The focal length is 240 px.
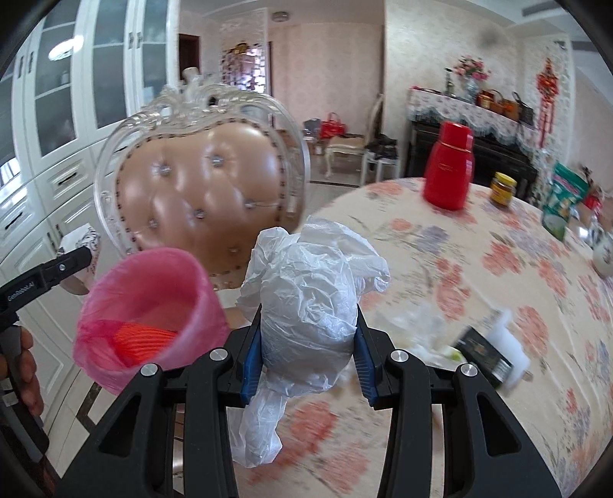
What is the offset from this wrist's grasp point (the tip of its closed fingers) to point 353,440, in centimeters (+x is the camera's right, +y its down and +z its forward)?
(4.3, 14.6, 4.4)

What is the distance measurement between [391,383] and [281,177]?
1.742ft

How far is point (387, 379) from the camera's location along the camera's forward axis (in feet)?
0.220

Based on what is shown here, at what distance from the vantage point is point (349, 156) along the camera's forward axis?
2852 mm

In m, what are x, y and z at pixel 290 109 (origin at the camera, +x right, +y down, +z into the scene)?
(-0.300, -2.481, 3.551)

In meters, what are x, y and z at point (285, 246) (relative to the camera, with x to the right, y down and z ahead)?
(-0.012, -0.004, 0.127)

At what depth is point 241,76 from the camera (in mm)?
2502

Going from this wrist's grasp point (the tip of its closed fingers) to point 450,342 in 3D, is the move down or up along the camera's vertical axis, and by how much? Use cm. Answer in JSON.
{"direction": "down", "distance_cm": 8.2}

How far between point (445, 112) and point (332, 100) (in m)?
2.180

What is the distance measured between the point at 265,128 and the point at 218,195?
0.625 feet

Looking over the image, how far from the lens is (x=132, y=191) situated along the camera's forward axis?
42.4 cm

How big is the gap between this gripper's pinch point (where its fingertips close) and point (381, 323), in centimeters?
15.0

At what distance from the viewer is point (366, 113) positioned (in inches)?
128.55

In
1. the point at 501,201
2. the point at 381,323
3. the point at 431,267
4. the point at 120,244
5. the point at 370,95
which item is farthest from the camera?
the point at 370,95

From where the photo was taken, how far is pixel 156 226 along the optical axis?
47.7 centimetres

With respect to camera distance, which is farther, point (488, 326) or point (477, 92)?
point (477, 92)

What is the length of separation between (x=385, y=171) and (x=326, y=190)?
27.17 inches

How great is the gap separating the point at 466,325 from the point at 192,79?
730 mm

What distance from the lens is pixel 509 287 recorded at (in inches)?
12.75

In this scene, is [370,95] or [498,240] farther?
[370,95]

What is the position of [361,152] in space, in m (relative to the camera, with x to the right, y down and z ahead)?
(0.601, -1.133, 2.443)

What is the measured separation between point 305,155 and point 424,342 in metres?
0.465

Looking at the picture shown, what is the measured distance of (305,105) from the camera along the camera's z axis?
345.5 centimetres

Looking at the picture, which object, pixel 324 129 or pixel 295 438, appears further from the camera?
pixel 324 129

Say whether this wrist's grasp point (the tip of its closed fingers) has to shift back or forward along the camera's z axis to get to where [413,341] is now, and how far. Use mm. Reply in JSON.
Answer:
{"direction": "forward", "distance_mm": 94}

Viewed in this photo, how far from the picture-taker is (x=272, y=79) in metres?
3.264

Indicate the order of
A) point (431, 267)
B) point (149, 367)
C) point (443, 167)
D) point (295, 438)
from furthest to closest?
point (443, 167) → point (431, 267) → point (295, 438) → point (149, 367)
